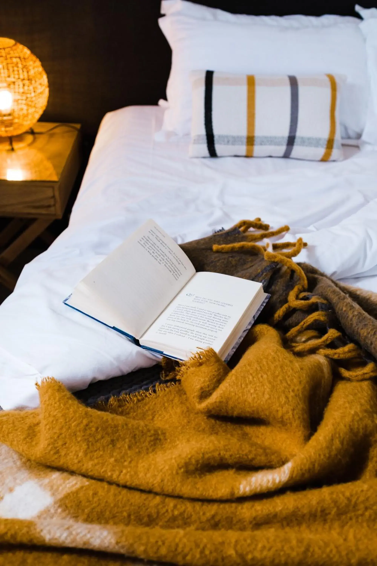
Input: What's the distance to the striped lumbar cushion from the camera position?
(1) 0.65m
(2) 2.42m
(3) 1.56m
(4) 1.01m
Output: 2
Input: How long would the striped lumbar cushion be if I held it up to a ruler?
(1) 0.48m
(2) 0.14m
(3) 0.26m
(4) 0.07m
Output: 1
